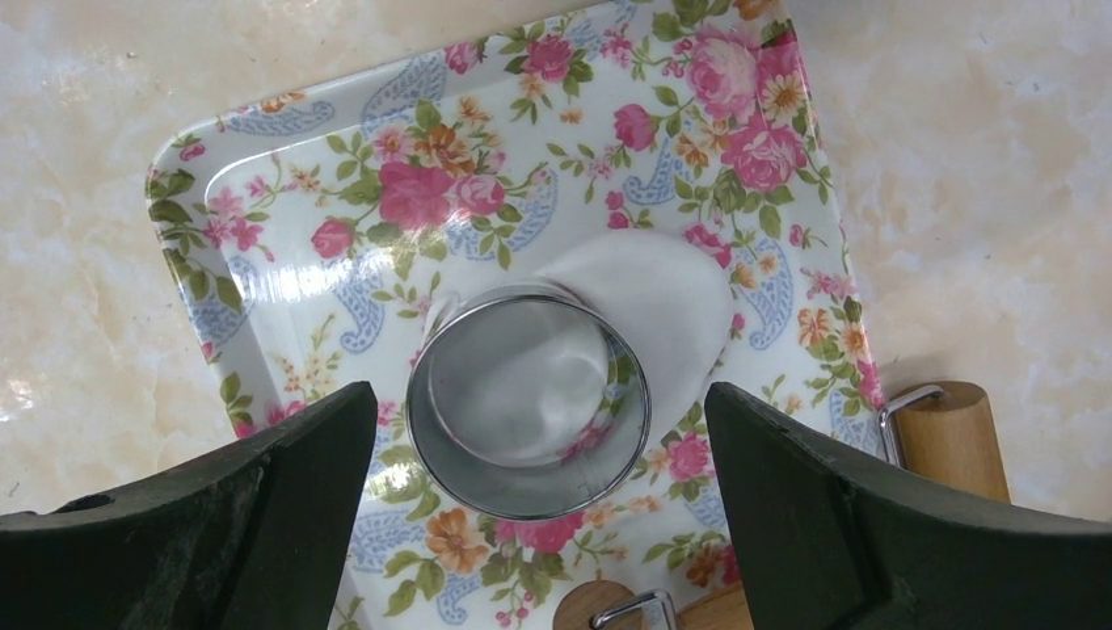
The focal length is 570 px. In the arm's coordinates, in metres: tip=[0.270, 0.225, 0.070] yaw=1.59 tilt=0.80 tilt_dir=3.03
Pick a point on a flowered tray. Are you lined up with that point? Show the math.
Flowered tray: pixel (328, 171)
Where the gripper would land if lowered vertically: (524, 366)
Gap right in the picture ≈ -0.065 m
Gap up in the picture ≈ 0.066 m
Picture right, in the arm's axes = (cos(yaw), sin(yaw)) = (cos(1.59), sin(1.59)) = (-0.019, 1.000)
Picture up, in the arm's axes = (-sin(yaw), cos(yaw)) = (-1.000, -0.019)
Move = gap right · picture right + gap up · picture up = -0.065 · (-0.019, 1.000) + 0.066 · (-1.000, -0.019) = (-0.065, -0.066) m
Target = tip + move = (0.270, 0.225) + (-0.065, -0.066) = (0.205, 0.159) m
Distance to move = √((-0.065)² + (-0.066)²) = 0.093 m
Lined up (within 0.02 m)? 0.093 ≥ 0.02, so no
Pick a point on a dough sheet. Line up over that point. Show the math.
Dough sheet: pixel (669, 309)
Where the gripper would land if lowered vertically: (524, 366)
Gap right in the picture ≈ 0.049 m
Gap up in the picture ≈ 0.021 m
Picture right, in the arm's axes = (cos(yaw), sin(yaw)) = (cos(1.59), sin(1.59)) = (-0.019, 1.000)
Picture up, in the arm's axes = (-sin(yaw), cos(yaw)) = (-1.000, -0.019)
Move = gap right · picture right + gap up · picture up = 0.049 · (-0.019, 1.000) + 0.021 · (-1.000, -0.019) = (-0.022, 0.049) m
Target = tip + move = (0.270, 0.225) + (-0.022, 0.049) = (0.248, 0.274) m
Distance to move = √((-0.022)² + 0.049²) = 0.054 m
Lined up to begin with (within 0.02 m)? 0.054 ≥ 0.02, so no
